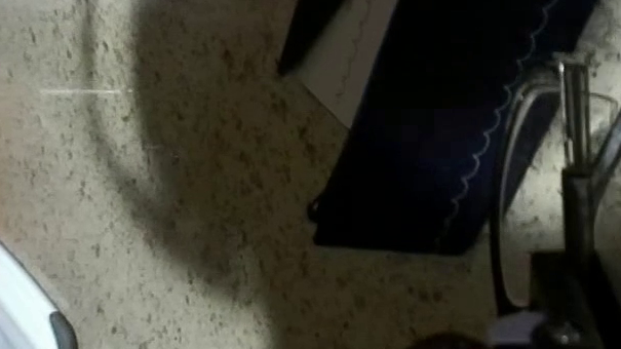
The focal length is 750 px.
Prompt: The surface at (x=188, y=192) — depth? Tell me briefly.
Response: Roughly 44.2 centimetres.

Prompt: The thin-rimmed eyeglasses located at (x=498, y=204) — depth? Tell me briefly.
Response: Roughly 23.6 centimetres.

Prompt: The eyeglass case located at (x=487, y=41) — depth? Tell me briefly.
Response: Roughly 20.8 centimetres.

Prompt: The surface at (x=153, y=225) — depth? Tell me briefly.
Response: Roughly 48.6 centimetres.

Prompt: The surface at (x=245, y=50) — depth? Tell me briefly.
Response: Roughly 37.6 centimetres.

